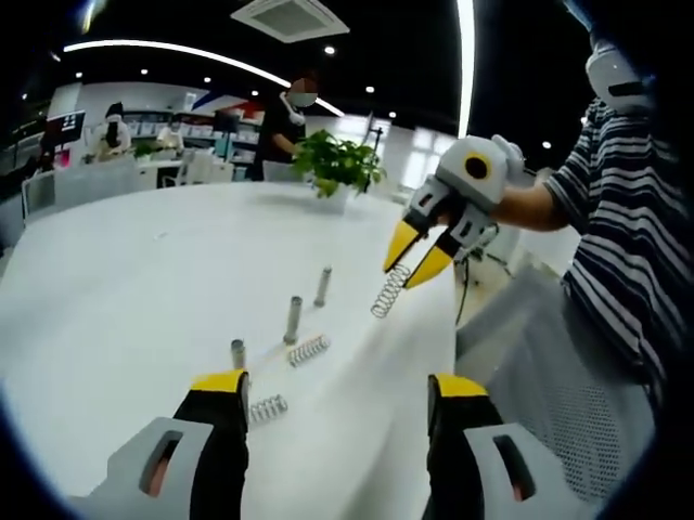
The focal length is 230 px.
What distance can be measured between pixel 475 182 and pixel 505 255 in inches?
199.86

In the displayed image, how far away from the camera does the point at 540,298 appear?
0.243 metres

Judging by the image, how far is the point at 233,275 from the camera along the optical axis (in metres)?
0.331

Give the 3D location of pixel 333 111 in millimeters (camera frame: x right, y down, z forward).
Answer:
(-272, -3726, 4524)

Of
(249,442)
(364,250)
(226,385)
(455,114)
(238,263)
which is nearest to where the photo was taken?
(226,385)

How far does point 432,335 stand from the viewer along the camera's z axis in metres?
0.316

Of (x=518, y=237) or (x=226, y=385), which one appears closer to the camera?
(x=226, y=385)

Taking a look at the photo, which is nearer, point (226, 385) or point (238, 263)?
point (226, 385)

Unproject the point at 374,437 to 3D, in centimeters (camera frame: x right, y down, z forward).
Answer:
(2.6, 14.6, 15.9)

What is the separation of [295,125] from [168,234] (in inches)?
50.33

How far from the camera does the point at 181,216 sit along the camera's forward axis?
510 millimetres

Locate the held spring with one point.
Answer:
(385, 294)

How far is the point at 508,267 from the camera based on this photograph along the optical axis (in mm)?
3953

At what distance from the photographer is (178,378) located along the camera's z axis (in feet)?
0.498

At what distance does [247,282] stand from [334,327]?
15.0cm

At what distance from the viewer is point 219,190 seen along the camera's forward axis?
2.964 ft

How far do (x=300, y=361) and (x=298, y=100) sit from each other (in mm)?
1636

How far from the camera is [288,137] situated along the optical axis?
1326 mm
